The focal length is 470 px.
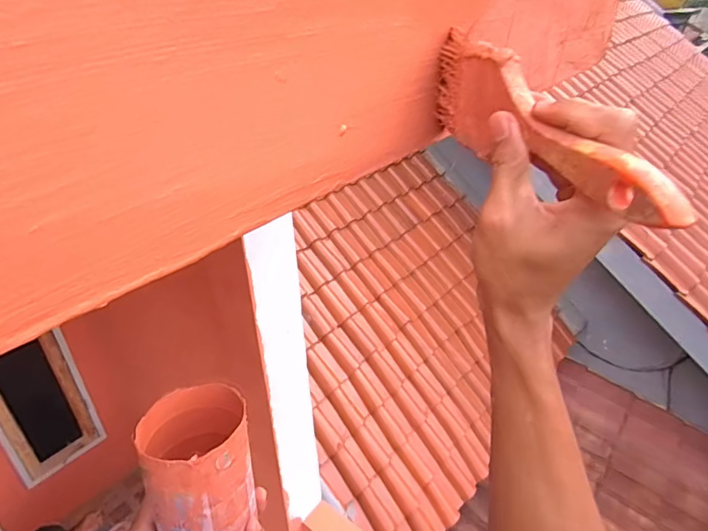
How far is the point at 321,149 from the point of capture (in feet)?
0.863

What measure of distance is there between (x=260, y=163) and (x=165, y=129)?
5.4 centimetres

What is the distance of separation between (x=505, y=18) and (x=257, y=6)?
254 millimetres

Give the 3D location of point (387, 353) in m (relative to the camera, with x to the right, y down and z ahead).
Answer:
(0.200, 0.538, 2.897)

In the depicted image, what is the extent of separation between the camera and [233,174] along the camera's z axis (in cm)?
22.0

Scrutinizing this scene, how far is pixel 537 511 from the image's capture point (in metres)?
0.293

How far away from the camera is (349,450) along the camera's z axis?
2463 mm

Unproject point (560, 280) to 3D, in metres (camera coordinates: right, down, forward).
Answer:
(0.111, 0.008, 0.259)

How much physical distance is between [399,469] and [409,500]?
0.530ft

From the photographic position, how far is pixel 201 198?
21.0 centimetres

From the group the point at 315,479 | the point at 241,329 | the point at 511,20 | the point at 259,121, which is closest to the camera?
the point at 259,121

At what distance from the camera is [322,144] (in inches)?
10.31

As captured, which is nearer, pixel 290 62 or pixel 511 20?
pixel 290 62

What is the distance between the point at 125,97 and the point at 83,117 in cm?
1.7

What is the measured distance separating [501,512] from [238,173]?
0.880 feet

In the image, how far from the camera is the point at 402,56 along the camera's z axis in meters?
0.294

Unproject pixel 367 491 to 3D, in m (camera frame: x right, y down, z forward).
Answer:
(0.068, 1.158, 2.398)

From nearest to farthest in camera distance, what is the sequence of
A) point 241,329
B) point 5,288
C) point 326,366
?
point 5,288 < point 241,329 < point 326,366

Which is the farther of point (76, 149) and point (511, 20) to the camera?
point (511, 20)

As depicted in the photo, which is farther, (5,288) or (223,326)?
(223,326)

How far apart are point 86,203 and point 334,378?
8.240 feet

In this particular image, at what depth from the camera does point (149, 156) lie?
0.601 feet

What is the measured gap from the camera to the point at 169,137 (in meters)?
0.188
